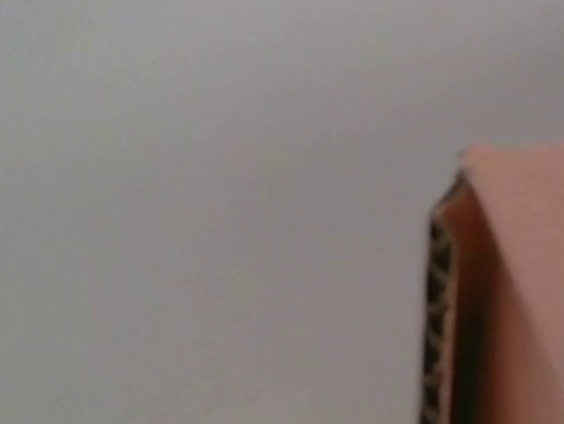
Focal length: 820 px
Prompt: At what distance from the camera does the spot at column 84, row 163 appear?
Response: Approximately 278 millimeters

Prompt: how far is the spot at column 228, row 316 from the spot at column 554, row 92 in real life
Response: Approximately 123 millimeters

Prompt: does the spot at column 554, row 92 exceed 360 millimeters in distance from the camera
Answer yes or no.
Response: No

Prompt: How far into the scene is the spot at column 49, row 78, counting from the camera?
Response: Approximately 292 millimeters

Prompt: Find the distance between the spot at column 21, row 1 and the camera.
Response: Approximately 304 millimeters

